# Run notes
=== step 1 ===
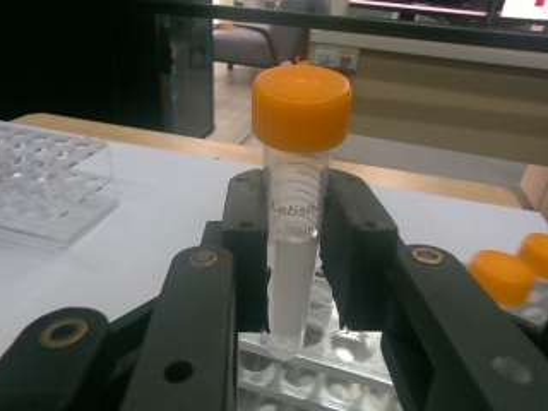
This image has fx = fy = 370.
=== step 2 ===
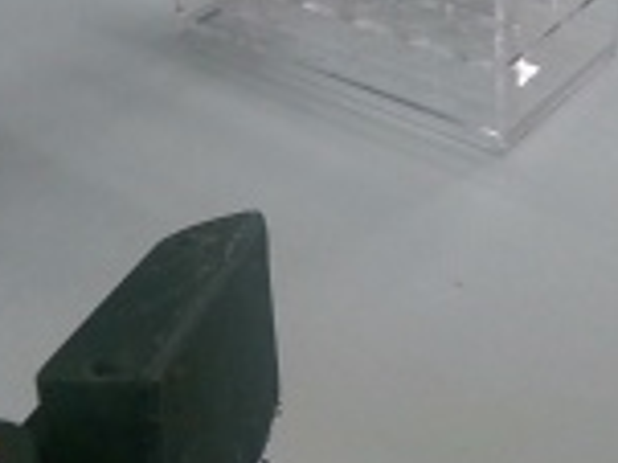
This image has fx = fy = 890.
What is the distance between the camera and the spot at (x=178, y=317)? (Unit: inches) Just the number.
3.2
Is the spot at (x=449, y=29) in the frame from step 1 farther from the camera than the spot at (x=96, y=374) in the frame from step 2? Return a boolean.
true
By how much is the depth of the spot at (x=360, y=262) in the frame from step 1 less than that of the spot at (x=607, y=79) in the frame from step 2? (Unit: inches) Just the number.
9.3
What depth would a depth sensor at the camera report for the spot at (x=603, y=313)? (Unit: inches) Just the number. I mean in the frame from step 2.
9.0
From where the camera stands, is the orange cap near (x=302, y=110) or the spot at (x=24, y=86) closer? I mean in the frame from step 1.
orange cap near (x=302, y=110)
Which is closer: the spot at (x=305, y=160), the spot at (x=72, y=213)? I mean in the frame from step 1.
spot at (x=305, y=160)
